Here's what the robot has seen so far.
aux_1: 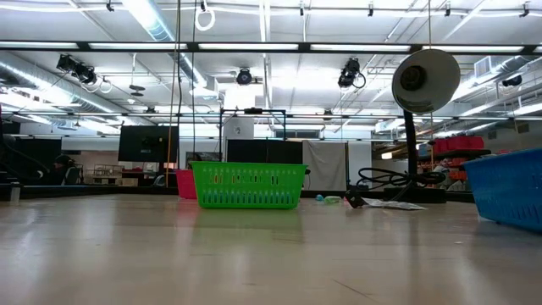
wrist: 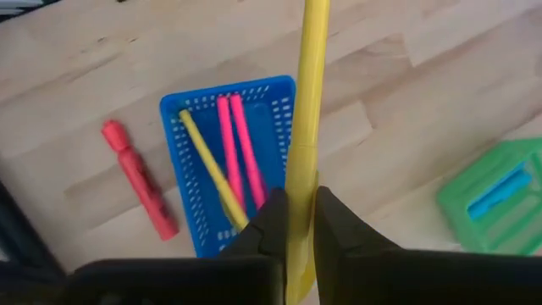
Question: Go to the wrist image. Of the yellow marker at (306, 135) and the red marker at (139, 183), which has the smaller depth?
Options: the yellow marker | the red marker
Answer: the yellow marker

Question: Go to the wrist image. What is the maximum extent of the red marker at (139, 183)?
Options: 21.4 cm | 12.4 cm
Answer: 12.4 cm

